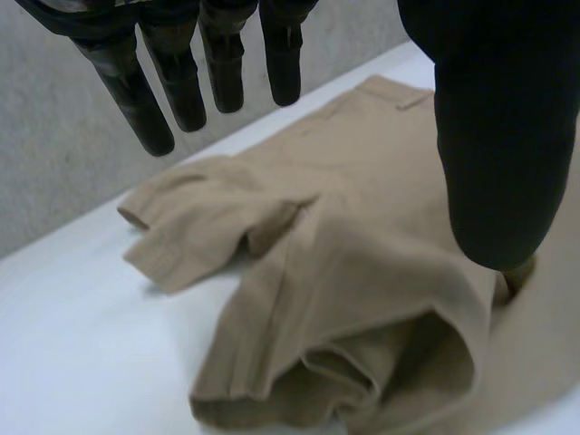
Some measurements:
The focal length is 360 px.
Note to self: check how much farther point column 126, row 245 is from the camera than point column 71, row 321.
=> 0.098 m
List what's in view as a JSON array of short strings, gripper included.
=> ["black robot fingers", "tan garment", "white table", "grey background surface"]
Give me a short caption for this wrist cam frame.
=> Black robot hand over crumpled tan garment
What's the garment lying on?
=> It's lying on a white tabletop.
